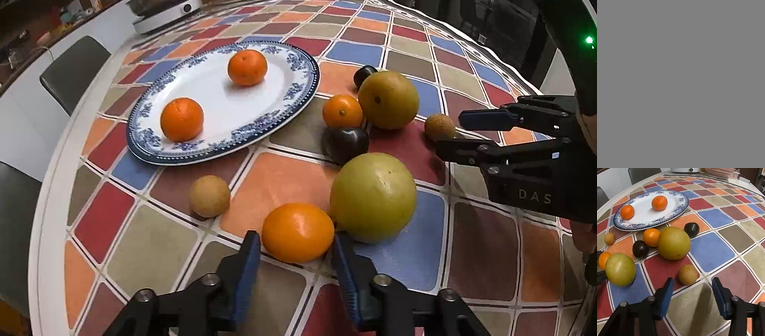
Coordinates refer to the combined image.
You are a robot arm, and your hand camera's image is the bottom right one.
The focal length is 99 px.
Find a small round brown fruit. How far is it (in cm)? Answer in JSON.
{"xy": [688, 274], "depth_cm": 11.7}
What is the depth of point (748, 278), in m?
0.140
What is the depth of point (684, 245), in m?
0.126
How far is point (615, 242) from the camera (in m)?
0.164
